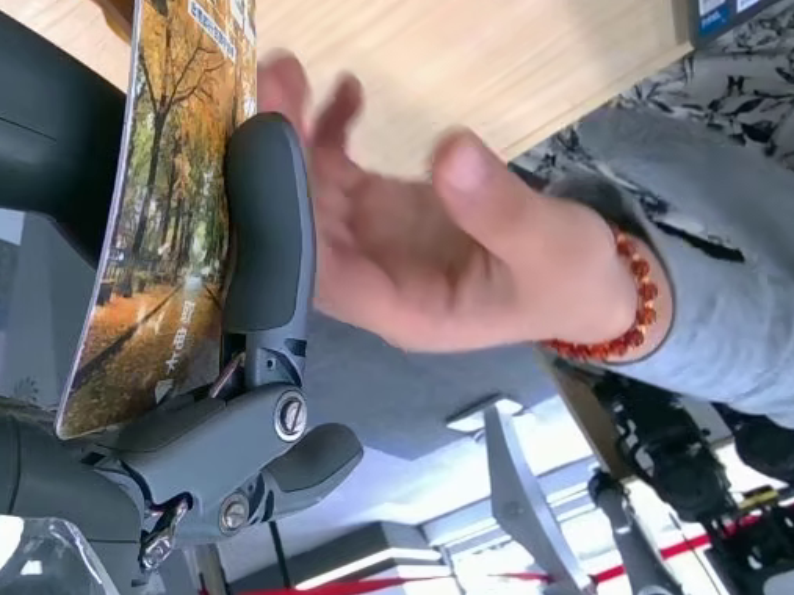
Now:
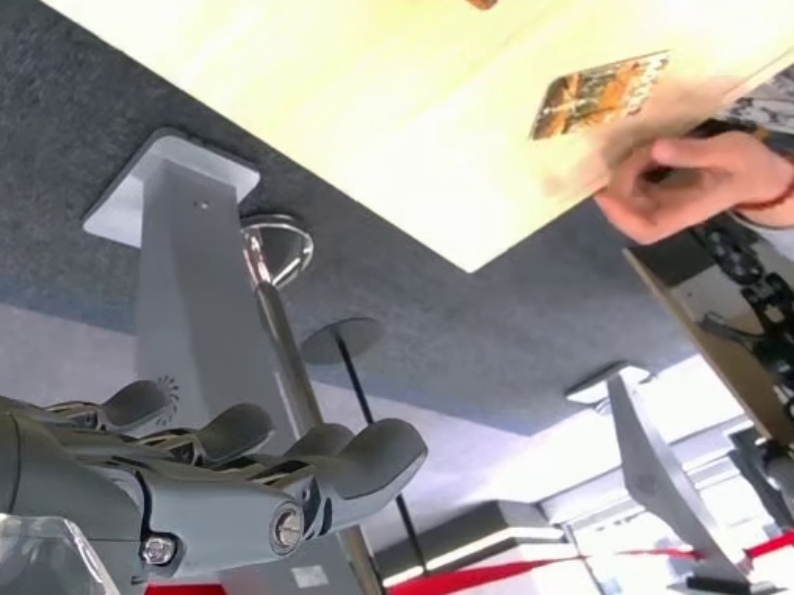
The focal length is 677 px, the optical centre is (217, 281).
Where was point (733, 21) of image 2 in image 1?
[502, 83]
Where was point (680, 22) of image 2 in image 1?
[453, 78]
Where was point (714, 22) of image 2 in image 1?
[485, 82]
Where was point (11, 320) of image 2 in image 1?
out of view
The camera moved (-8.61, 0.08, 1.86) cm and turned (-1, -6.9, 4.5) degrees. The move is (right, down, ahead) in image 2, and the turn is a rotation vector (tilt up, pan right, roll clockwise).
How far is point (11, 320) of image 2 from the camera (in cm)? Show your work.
In image 1: out of view, so can't triangulate
Depth by eye ≈ 192.8 cm
